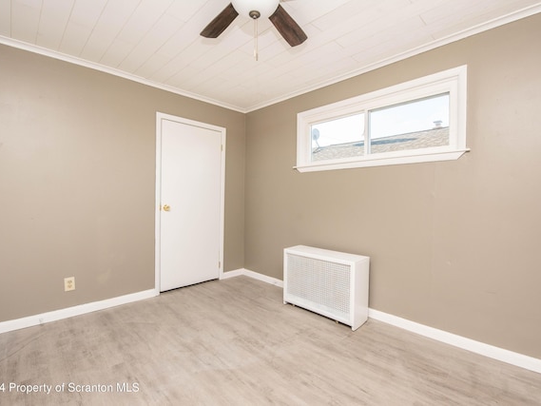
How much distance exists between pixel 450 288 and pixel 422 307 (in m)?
0.30

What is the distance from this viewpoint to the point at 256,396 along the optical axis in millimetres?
1552

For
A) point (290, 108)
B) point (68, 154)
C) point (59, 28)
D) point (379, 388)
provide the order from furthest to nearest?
point (290, 108) → point (68, 154) → point (59, 28) → point (379, 388)

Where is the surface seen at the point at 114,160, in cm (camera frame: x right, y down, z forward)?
(-168, -46, 283)

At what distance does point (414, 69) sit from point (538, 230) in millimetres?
1592

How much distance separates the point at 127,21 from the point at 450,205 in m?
2.93

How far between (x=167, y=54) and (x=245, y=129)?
1731 millimetres

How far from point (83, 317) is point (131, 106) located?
7.38ft

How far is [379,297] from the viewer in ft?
8.27

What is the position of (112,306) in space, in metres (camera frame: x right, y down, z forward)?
(-1.68, 1.11, 2.80)

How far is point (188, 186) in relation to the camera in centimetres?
342

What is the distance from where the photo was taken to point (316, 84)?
118 inches

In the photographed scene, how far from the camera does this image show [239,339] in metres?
2.17

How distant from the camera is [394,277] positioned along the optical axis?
7.95 ft

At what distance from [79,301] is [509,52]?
4.26m

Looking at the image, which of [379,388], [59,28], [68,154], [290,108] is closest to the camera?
[379,388]

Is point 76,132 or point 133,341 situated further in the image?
point 76,132

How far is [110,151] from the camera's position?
2.81 m

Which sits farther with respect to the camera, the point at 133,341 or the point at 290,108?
the point at 290,108

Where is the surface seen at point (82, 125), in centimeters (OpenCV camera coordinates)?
(-188, -78, 262)

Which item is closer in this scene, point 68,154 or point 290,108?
point 68,154

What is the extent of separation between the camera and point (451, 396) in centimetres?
154

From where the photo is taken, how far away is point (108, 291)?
110 inches
